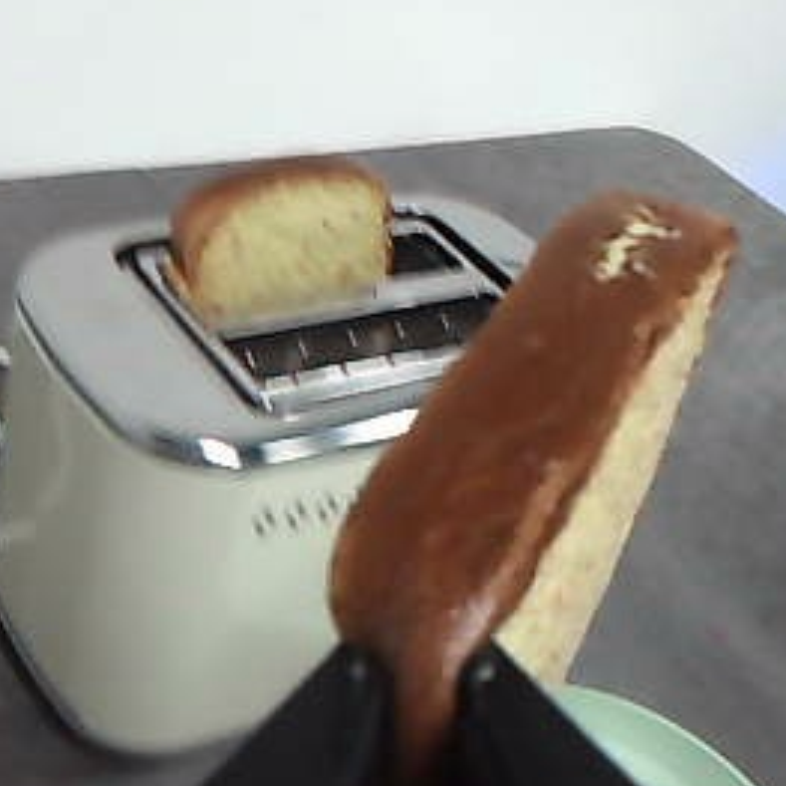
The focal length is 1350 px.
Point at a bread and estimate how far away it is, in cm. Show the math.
Pixel: (279, 237)
Opposite edges: (268, 162), (295, 309)
Size in pixels = √((295 - 268)² + (309 - 162)²) = 149 px
Real size ≈ 6.0 cm
Distance = focal length · real size / size in pixels = 1350 · 6.0 / 149 = 54.4 cm
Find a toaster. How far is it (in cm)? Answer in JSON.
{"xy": [186, 461], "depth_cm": 45.6}
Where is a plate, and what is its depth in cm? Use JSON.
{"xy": [676, 769], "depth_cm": 61.2}
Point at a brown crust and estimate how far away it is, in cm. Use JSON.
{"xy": [204, 207], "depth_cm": 52.3}
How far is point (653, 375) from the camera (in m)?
0.140
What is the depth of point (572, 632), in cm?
16.6
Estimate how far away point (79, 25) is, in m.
0.896
